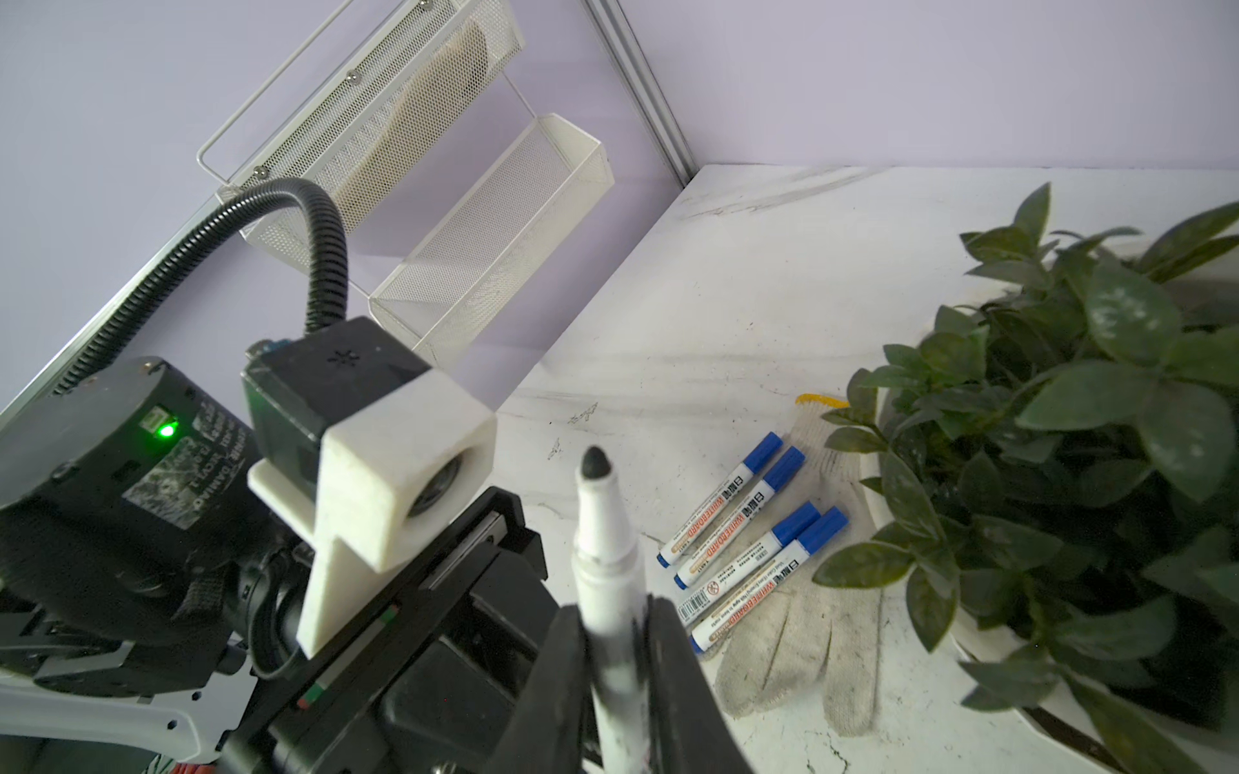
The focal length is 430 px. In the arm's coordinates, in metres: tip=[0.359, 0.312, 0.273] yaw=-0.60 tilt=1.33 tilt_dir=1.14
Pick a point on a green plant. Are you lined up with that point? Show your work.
Green plant: pixel (1090, 520)
Going straight down, the gripper lands at: (862, 763)
Error right in the picture: about 0.110 m
Error up in the picture: about 0.032 m
Picture right, in the arm's axes = (cos(yaw), sin(yaw)) = (cos(-0.60), sin(-0.60)) = (0.825, -0.565)
Picture up, in the arm's axes = (-sin(yaw), cos(yaw)) = (0.565, 0.825)
Move = error right * picture right + error up * picture up = 0.110 * (0.825, -0.565) + 0.032 * (0.565, 0.825) = (0.109, -0.036) m
Target = tip + move = (0.359, 0.312) + (0.109, -0.036) = (0.468, 0.276) m
Distance to move = sqrt(0.109^2 + (-0.036)^2) = 0.115 m
Lined up (within 0.02 m)? 0.115 >= 0.02, so no
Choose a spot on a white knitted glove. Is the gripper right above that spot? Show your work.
White knitted glove: pixel (810, 630)
Going straight down, the gripper lands at: (862, 763)
Error right in the picture: about -0.005 m
Error up in the picture: about 0.063 m
Picture right, in the arm's axes = (cos(yaw), sin(yaw)) = (cos(-0.60), sin(-0.60)) = (0.825, -0.565)
Picture up, in the arm's axes = (-sin(yaw), cos(yaw)) = (0.565, 0.825)
Move = error right * picture right + error up * picture up = -0.005 * (0.825, -0.565) + 0.063 * (0.565, 0.825) = (0.031, 0.055) m
Target = tip + move = (0.359, 0.312) + (0.031, 0.055) = (0.390, 0.367) m
Distance to move = sqrt(0.031^2 + 0.055^2) = 0.063 m
Lined up (within 0.02 m)? 0.063 >= 0.02, so no
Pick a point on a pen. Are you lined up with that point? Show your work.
Pen: pixel (772, 442)
Going straight down, the gripper lands at: (862, 763)
Error right in the picture: about 0.010 m, after correcting for the viewing angle (in raw pixels, the point is left of the landing spot)
Error up in the picture: about 0.187 m
Picture right, in the arm's axes = (cos(yaw), sin(yaw)) = (cos(-0.60), sin(-0.60)) = (0.825, -0.565)
Picture up, in the arm's axes = (-sin(yaw), cos(yaw)) = (0.565, 0.825)
Move = error right * picture right + error up * picture up = 0.010 * (0.825, -0.565) + 0.187 * (0.565, 0.825) = (0.114, 0.149) m
Target = tip + move = (0.359, 0.312) + (0.114, 0.149) = (0.473, 0.461) m
Distance to move = sqrt(0.114^2 + 0.149^2) = 0.188 m
Lined up (within 0.02 m)? 0.188 >= 0.02, so no
